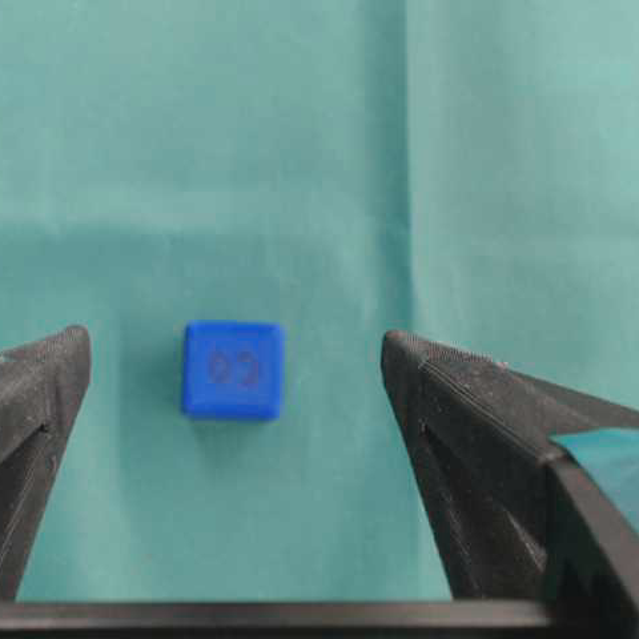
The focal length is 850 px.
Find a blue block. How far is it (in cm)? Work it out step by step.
Position in the image: (232, 360)
Opposite edges: (183, 369), (282, 372)
Size in the image = sqrt((282 - 183)^2 + (372 - 369)^2) = 99 px
Real size ≈ 3.8 cm
Depth = focal length * real size / size in the image = 850 * 3.8 / 99 = 32.6 cm
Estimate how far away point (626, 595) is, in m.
0.085
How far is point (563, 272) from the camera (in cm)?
37.2
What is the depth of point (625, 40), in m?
0.389
